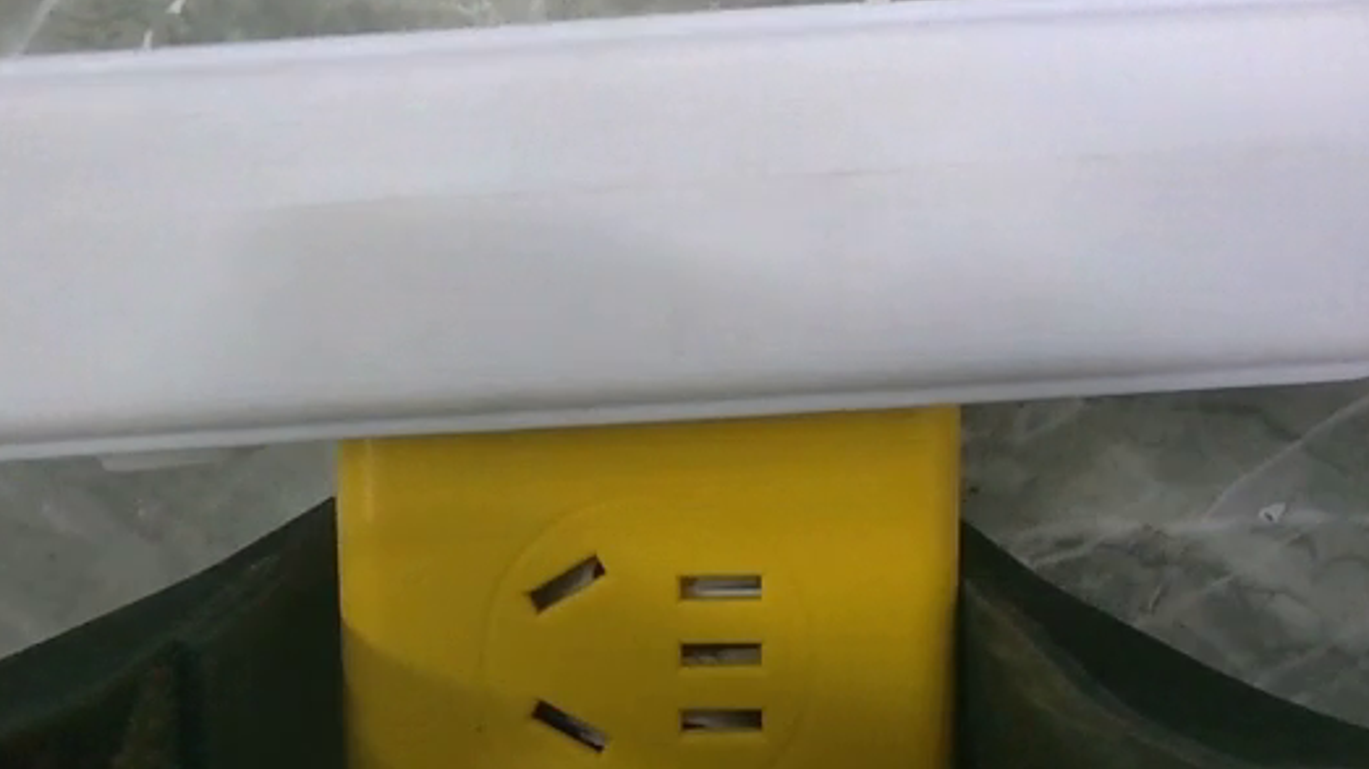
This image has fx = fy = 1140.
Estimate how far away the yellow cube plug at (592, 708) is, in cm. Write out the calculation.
Physical span ~ 5.6 cm
Opposite edges: (346, 711), (950, 704)
Span in the image = sqrt((950 - 346)**2 + (711 - 704)**2) = 604 px
Depth = focal length * physical span / span in the image = 1140 * 5.6 / 604 = 10.6 cm
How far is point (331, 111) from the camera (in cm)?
8.7
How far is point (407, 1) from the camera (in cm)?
18.6
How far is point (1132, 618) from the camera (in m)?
0.161
